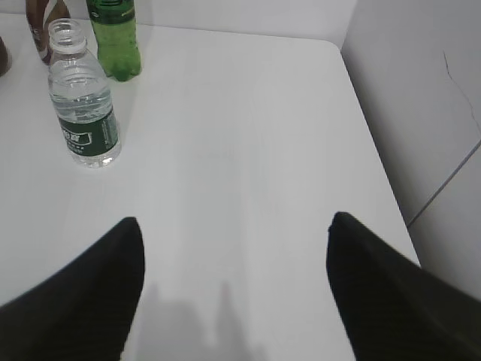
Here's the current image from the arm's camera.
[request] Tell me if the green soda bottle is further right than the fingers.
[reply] no
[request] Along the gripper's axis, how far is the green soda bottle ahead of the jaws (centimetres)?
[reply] 40.2 centimeters
